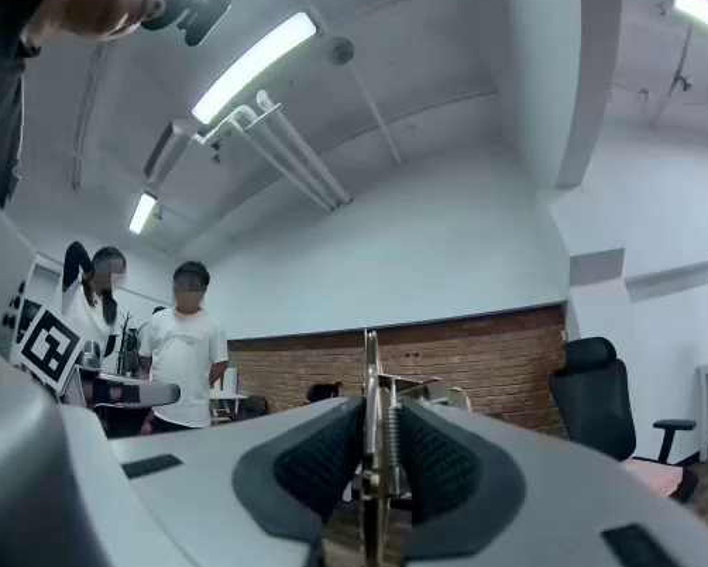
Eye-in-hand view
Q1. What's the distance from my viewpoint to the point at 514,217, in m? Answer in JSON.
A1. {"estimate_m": 1.25}

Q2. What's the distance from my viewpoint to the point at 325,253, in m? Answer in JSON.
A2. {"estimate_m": 2.08}

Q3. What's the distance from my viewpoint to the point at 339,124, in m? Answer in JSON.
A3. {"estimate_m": 1.80}

